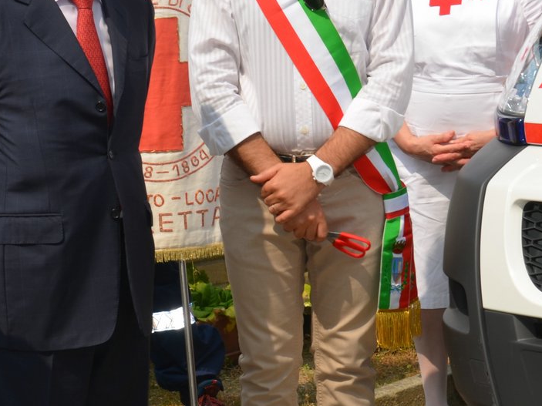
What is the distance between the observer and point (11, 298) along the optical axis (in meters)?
3.32

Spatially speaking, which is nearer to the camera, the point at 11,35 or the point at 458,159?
the point at 11,35

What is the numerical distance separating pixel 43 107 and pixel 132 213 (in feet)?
1.30

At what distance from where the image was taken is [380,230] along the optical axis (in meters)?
4.23

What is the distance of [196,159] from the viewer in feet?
16.3

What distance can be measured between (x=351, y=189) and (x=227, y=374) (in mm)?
2275

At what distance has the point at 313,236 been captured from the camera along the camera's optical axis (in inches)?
160

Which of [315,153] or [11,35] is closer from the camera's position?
[11,35]

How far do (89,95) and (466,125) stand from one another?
2.06 m

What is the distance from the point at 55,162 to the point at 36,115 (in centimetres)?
14

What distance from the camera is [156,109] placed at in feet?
16.0

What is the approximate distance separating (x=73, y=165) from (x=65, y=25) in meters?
0.39

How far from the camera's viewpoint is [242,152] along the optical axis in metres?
4.06

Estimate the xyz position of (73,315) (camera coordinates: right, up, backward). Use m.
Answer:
(-0.54, -0.31, -3.36)

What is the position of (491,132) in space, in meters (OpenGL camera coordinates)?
(0.87, 0.28, -4.93)

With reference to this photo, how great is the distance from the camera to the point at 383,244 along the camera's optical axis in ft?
14.2

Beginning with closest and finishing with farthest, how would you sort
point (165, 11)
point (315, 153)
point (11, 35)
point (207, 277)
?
point (11, 35) < point (315, 153) < point (165, 11) < point (207, 277)

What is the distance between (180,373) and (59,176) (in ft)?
6.03

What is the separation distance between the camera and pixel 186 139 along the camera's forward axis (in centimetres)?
494

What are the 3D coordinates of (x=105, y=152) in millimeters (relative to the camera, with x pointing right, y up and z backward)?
(-467, 143, -3421)

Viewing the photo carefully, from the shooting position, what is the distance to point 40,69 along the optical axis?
333cm

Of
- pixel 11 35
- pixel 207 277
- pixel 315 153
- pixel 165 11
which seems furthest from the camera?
pixel 207 277

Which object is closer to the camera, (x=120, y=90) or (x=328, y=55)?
(x=120, y=90)
